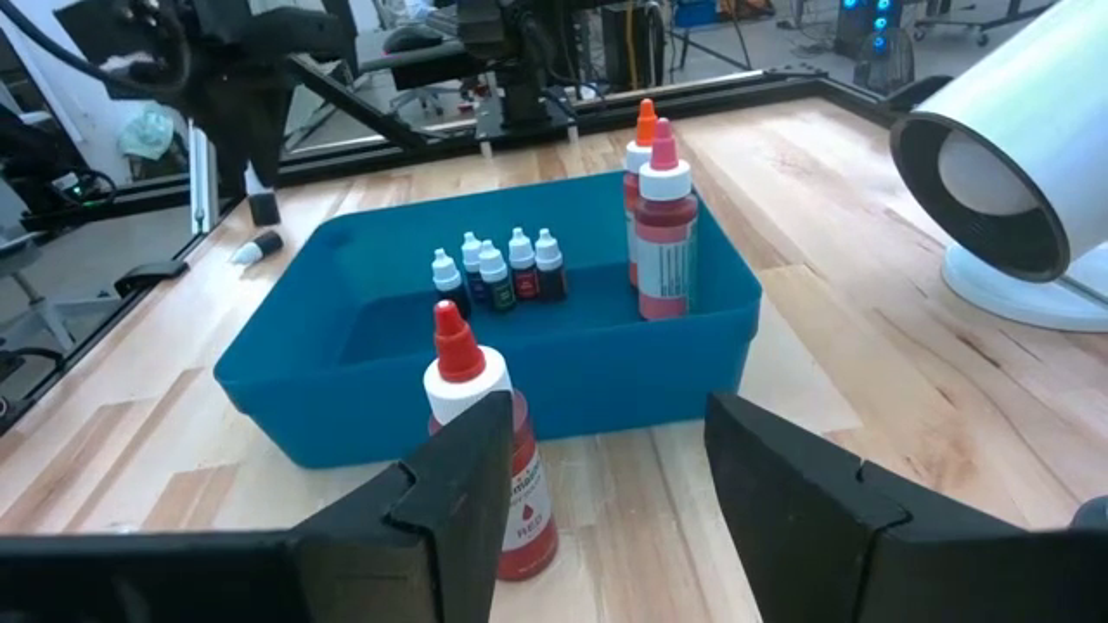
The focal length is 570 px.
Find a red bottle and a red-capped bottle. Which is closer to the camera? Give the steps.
Red bottle: at (667, 206), depth ~ 30.1 cm
Red-capped bottle: at (468, 372), depth ~ 17.6 cm
Comparison: 17.6 < 30.1
Closer: red-capped bottle
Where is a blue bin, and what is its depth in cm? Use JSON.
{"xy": [601, 390], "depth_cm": 25.9}
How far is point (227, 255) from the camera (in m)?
0.548
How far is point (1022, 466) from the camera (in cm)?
23.5
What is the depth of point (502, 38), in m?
0.614
